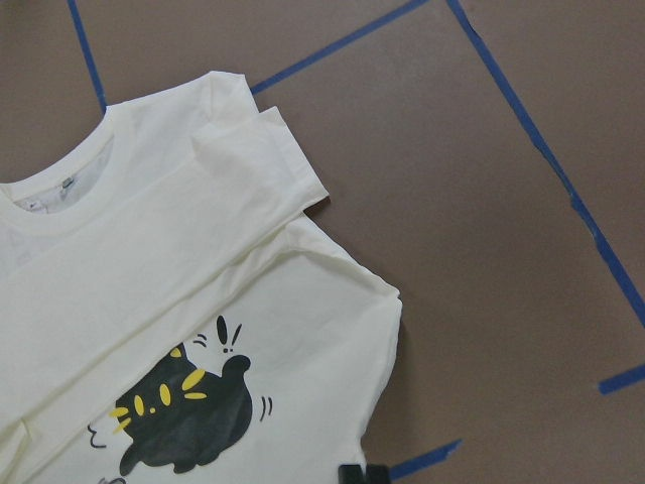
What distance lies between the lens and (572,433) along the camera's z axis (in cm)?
37.1

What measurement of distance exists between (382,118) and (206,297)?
0.251m

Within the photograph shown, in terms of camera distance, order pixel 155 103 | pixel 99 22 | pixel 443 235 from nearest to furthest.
pixel 443 235, pixel 155 103, pixel 99 22

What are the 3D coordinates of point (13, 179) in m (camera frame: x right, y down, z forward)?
(-0.372, -0.073, 0.557)

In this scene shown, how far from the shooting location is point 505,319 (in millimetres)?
400

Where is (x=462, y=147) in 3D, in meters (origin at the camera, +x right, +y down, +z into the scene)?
(0.131, -0.088, 0.440)

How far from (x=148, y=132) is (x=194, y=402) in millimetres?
296

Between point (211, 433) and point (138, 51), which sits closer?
point (211, 433)

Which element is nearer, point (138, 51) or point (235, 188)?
point (235, 188)

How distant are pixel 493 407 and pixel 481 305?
0.085m

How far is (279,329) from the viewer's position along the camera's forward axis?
44.2cm

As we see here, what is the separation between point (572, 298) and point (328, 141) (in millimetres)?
267

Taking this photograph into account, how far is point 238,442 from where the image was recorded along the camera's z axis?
0.421 meters

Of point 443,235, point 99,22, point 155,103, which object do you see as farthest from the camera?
point 99,22

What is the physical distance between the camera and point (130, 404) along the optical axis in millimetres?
455

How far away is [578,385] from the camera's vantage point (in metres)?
0.377

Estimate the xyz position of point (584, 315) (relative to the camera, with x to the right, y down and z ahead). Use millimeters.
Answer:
(217, 62, 387)

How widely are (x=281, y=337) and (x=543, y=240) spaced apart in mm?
251

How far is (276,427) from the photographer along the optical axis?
41.4 cm

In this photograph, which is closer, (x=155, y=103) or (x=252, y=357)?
(x=252, y=357)

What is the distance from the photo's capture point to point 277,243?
1.512ft

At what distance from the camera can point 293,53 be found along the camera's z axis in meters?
0.506

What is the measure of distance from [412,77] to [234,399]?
358 mm
